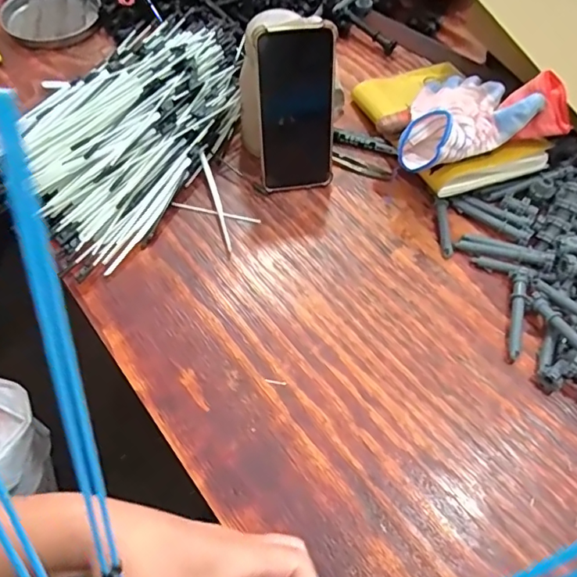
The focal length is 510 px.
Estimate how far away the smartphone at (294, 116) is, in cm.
51.7
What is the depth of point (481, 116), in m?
0.515
